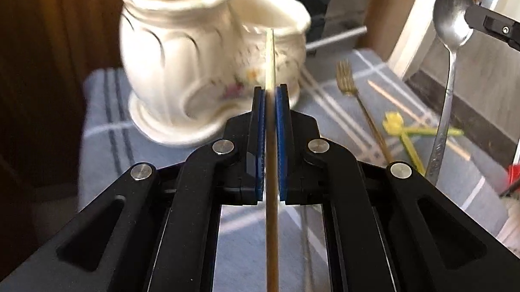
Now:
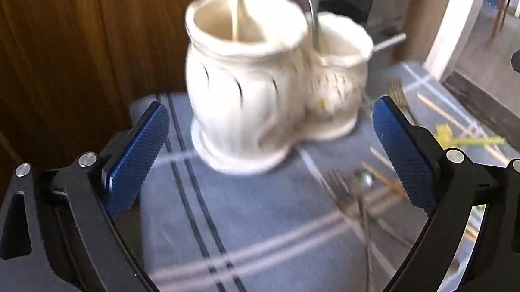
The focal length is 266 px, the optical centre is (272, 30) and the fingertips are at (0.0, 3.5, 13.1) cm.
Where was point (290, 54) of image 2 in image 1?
[211, 16]
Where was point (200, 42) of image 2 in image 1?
[127, 0]
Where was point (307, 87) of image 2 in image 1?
[236, 56]
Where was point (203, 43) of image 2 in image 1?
[128, 1]
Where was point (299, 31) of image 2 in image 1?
out of view
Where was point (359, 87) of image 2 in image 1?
[294, 61]
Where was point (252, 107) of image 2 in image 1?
[172, 67]
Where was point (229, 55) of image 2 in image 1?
[148, 10]
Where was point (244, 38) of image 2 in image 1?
out of view
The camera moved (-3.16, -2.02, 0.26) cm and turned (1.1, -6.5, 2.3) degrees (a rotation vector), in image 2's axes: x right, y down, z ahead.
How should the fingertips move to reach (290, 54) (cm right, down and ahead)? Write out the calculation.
In image 1: (211, 16)
Lens distortion: small
Without the rotation = (211, 16) rotated by (-1.1, 6.5, -2.3) degrees = (242, 23)
Shift in x = 242 − 290 = -48 px
Pixels from centre = 242 − 272 = -30 px
Depth = (focal length × move right − pixels from centre × move ahead) ÷ shift = (266 × (-3.16) − (-30) × 0.26) ÷ (-48) = (-840.56 − (-7.8)) ÷ (-48) = -832.76 ÷ (-48) = 17.3 cm
Right of the camera = (x − centre x) × depth ÷ focal length = (290 − 272) × 17.3 ÷ 266 = 1.2 cm
Down from the camera = (y − centre y) × depth ÷ focal length = (54 − 30) × 17.3 ÷ 266 = 1.6 cm
Offset = (right, down, depth) − fingertips = (1.2, 1.6, 17.3) − (0.0, 3.5, 13.1) = (1.2, -1.9, 4.2) cm
Between the fingers? no
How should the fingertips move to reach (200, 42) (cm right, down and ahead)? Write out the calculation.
In image 1: (127, 0)
Lens distortion: too large to triangulate
Depth ≈ 15.5 cm
Right of the camera = (x − centre x) × depth ÷ focal length = (200 − 272) × 15.5 ÷ 266 = -4.2 cm
Down from the camera = (y − centre y) × depth ÷ focal length = (42 − 30) × 15.5 ÷ 266 = 0.7 cm
Offset = (right, down, depth) − fingertips = (-4.2, 0.7, 15.5) − (0.0, 3.5, 13.1) = (-4.2, -2.8, 2.4) cm
Between the fingers? no
